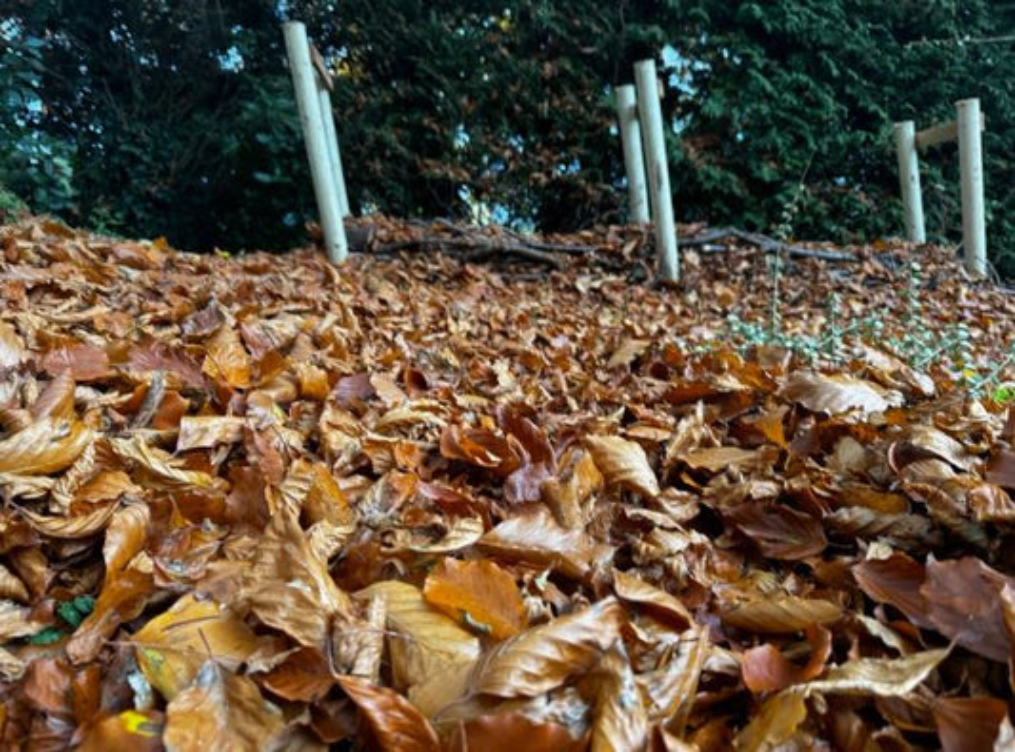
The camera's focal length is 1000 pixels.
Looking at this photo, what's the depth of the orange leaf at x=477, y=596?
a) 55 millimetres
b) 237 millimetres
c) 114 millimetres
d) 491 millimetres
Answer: d
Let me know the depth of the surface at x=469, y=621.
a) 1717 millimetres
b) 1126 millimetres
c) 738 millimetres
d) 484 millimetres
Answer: d
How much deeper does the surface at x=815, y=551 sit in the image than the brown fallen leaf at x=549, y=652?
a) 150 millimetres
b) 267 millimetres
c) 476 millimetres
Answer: a
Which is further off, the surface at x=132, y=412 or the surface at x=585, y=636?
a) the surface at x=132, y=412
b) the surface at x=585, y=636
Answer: a
